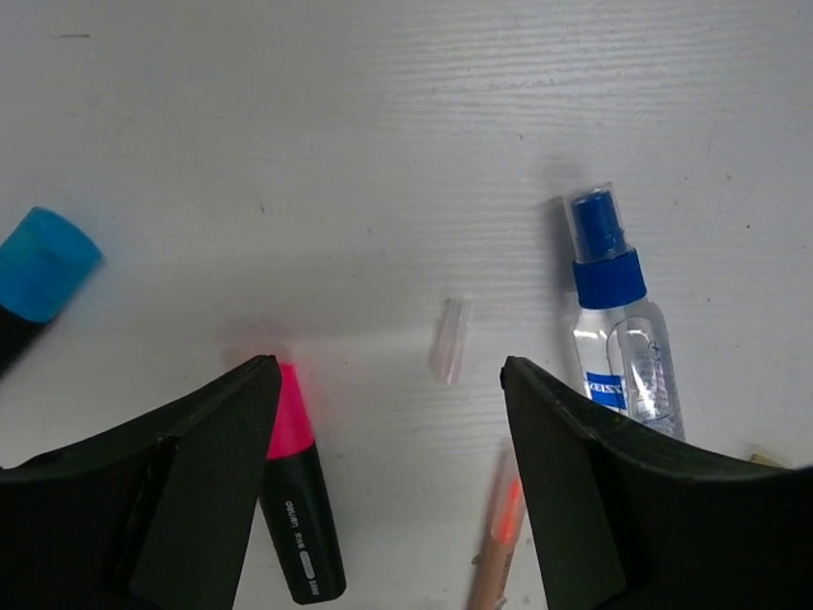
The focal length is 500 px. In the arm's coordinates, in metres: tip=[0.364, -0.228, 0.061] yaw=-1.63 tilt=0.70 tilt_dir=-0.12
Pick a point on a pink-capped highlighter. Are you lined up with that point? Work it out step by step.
Pink-capped highlighter: at (295, 502)
Where the gripper would land, going straight down: (389, 332)
Error right in the image ≈ -0.038 m
Error up in the image ≈ -0.064 m
Image right, in the arm's axes = (cos(yaw), sin(yaw)) = (cos(-1.63), sin(-1.63)) = (-0.059, -0.998)
Image up, in the arm's axes = (-sin(yaw), cos(yaw)) = (0.998, -0.059)
Move = error right × image right + error up × image up = -0.038 × (-0.059, -0.998) + (-0.064) × (0.998, -0.059) = (-0.062, 0.042) m
Target = tip + move = (0.364, -0.228) + (-0.062, 0.042) = (0.302, -0.186) m
Length of the move = √((-0.062)² + 0.042²) = 0.075 m
Lined up (within 0.02 m)? 0.075 ≥ 0.02, so no
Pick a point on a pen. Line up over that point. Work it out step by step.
Pen: at (510, 511)
Where the gripper would land, going straight down: (389, 332)
Error right in the image ≈ 0.049 m
Error up in the image ≈ -0.078 m
Image right, in the arm's axes = (cos(yaw), sin(yaw)) = (cos(-1.63), sin(-1.63)) = (-0.059, -0.998)
Image up, in the arm's axes = (-sin(yaw), cos(yaw)) = (0.998, -0.059)
Move = error right × image right + error up × image up = 0.049 × (-0.059, -0.998) + (-0.078) × (0.998, -0.059) = (-0.081, -0.044) m
Target = tip + move = (0.364, -0.228) + (-0.081, -0.044) = (0.283, -0.272) m
Length of the move = √((-0.081)² + (-0.044)²) = 0.092 m
Already lined up (within 0.02 m)? 0.092 ≥ 0.02, so no
